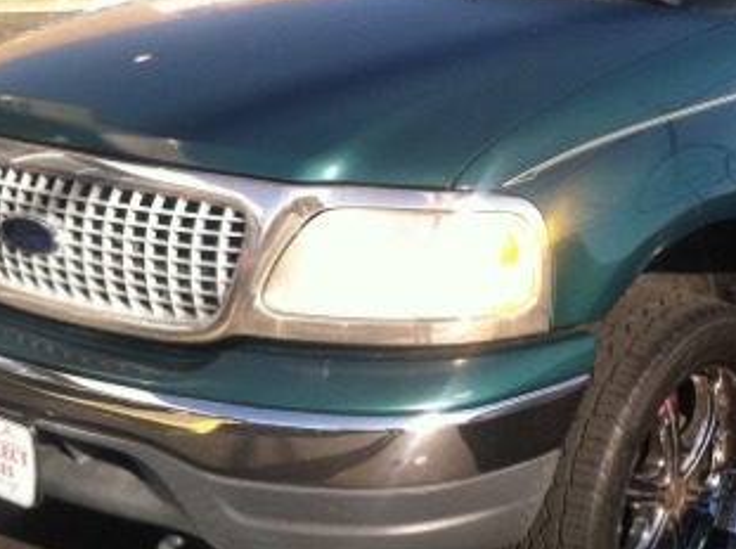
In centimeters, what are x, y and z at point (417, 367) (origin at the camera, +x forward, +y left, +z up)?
(270, -9, -17)

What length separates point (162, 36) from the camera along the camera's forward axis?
3.45m

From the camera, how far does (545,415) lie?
2757mm

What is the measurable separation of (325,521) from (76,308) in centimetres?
69

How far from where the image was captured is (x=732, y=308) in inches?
127

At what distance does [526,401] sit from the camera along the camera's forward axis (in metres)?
2.72

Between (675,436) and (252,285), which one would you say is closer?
(252,285)

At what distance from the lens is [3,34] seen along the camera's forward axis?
12888 mm

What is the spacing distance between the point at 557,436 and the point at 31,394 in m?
1.01

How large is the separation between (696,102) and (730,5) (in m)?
0.51

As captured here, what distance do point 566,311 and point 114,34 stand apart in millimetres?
1348

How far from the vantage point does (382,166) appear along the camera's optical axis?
9.05 feet

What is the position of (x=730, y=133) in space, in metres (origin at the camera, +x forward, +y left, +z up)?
(3.16, -0.77, 0.30)

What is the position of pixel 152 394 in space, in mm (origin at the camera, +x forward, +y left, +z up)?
(2802, 386, -215)

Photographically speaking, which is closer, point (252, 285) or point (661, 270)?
point (252, 285)

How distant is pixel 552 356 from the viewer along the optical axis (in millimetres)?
2773

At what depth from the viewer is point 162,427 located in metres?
2.78

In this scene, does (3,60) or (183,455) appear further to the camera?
(3,60)

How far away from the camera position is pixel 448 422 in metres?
2.65

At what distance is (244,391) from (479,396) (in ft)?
1.36

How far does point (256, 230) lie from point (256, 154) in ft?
0.48
